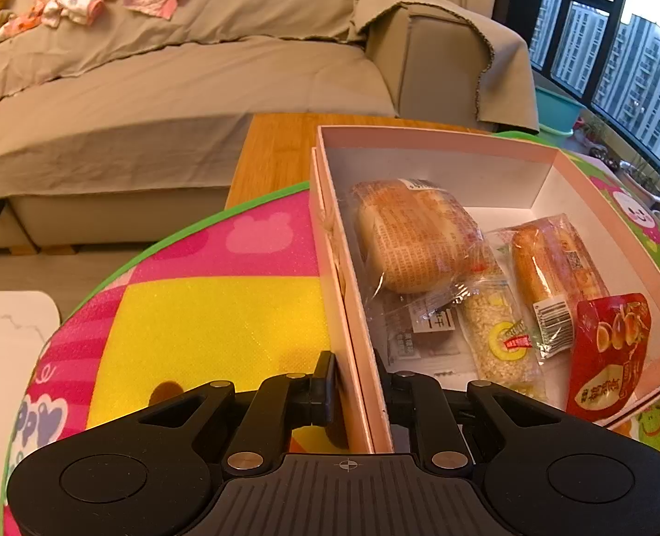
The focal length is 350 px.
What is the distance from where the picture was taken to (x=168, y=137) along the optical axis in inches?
24.82

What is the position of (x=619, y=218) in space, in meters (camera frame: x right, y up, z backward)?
(0.191, 0.035, -0.169)

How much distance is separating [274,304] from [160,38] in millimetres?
1266

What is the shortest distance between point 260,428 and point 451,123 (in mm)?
733

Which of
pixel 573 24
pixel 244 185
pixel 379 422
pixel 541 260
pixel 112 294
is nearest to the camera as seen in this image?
pixel 379 422

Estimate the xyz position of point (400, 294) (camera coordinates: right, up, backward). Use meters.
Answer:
(0.037, -0.014, -0.179)

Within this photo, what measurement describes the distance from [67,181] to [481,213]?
0.907m

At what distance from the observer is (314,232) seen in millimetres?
218

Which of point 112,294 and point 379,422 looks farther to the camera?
point 112,294

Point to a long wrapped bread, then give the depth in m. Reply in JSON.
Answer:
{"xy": [550, 266], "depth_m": 0.181}

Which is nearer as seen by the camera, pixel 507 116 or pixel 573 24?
pixel 507 116

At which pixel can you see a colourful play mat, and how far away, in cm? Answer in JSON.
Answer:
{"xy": [206, 322], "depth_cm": 18.7}

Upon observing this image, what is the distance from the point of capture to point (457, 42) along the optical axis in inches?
20.44

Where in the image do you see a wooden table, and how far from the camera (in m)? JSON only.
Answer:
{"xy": [277, 151], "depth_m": 0.328}

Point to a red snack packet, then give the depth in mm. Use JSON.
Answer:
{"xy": [611, 349], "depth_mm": 137}

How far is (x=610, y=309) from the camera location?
0.143 metres

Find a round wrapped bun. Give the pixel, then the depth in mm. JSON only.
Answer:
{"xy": [416, 234], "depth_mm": 167}

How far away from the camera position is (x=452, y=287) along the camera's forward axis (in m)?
0.172

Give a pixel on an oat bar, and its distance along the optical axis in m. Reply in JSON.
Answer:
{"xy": [499, 341], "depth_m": 0.159}

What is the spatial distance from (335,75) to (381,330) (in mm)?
705

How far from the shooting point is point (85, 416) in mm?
148

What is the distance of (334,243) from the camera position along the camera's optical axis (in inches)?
5.75

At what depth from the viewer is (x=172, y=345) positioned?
0.577 feet
